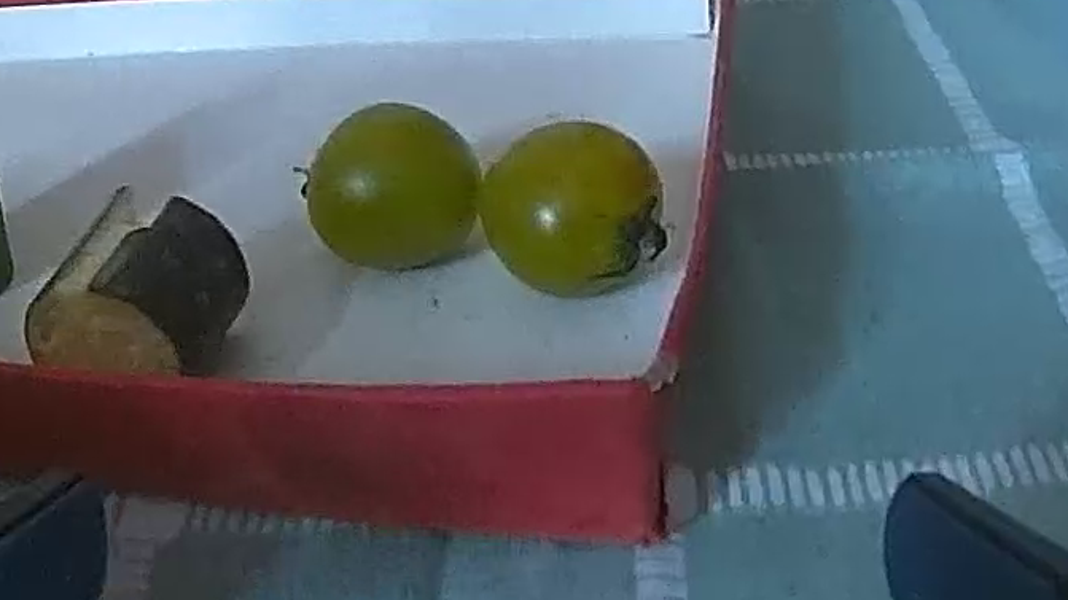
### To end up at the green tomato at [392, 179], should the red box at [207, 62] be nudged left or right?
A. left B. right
B. right

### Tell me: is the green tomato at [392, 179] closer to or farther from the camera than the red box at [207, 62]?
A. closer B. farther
A. closer

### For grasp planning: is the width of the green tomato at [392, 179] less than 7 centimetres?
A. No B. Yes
B. Yes

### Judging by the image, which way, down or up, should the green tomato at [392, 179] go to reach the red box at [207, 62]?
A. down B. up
B. up

